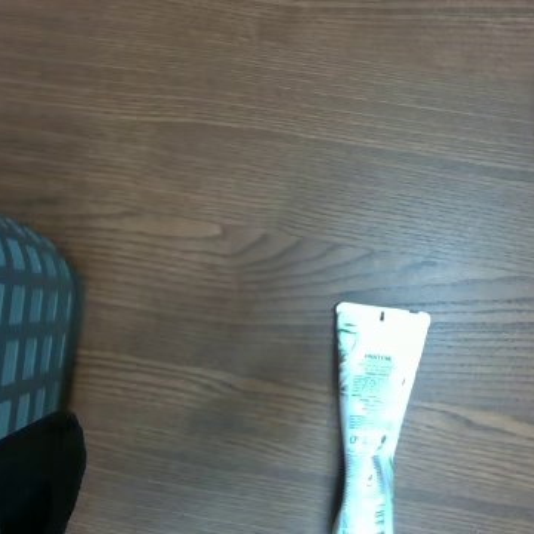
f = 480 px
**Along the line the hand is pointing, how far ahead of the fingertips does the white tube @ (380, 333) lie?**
0.259 metres

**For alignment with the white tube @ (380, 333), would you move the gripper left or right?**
right

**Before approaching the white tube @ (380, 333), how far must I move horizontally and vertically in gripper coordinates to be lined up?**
0.042 metres to the right and 0.147 metres down

